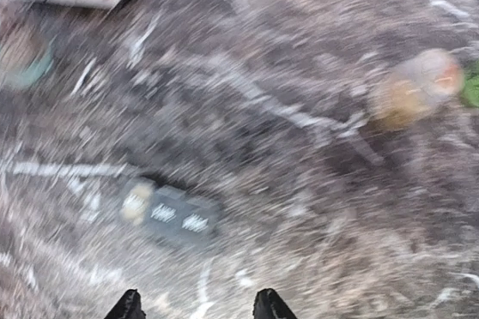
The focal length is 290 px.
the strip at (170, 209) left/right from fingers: Left 2.7 centimeters.
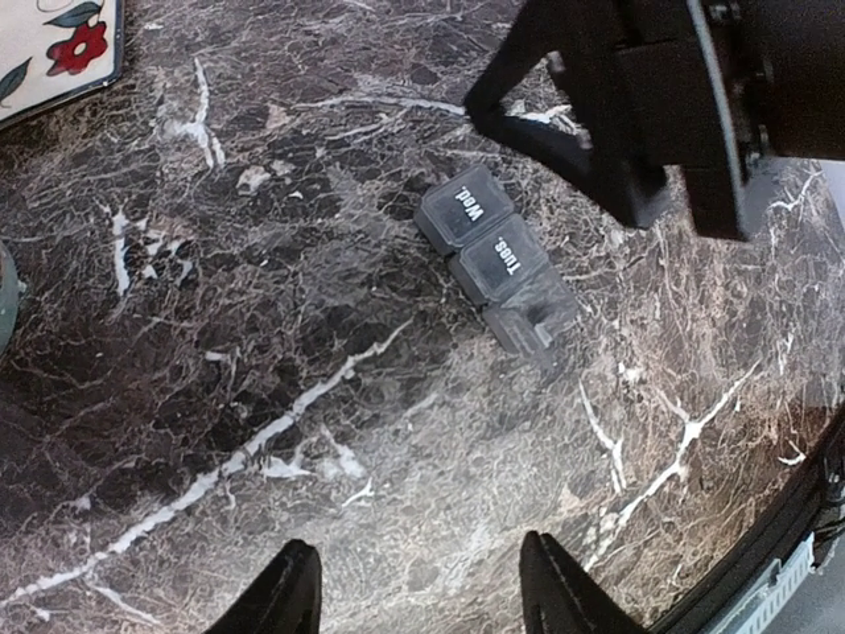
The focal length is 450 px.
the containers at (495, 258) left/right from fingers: Right 3.4 centimeters.
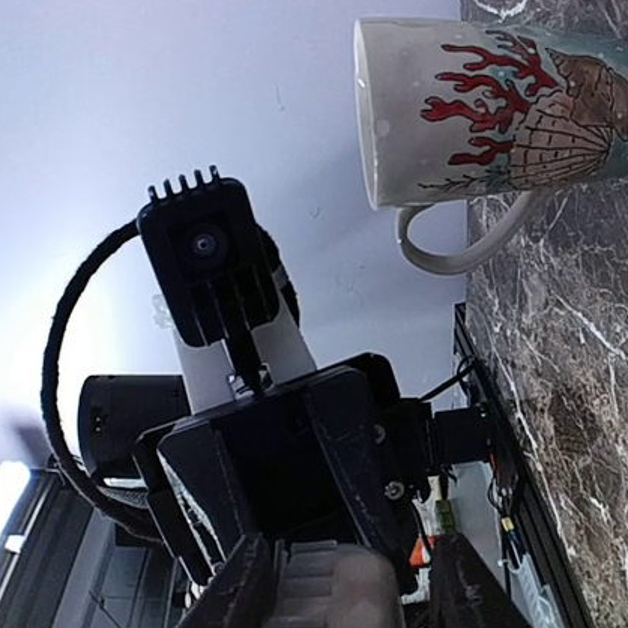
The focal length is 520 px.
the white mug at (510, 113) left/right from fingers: Right 6.4 centimeters.
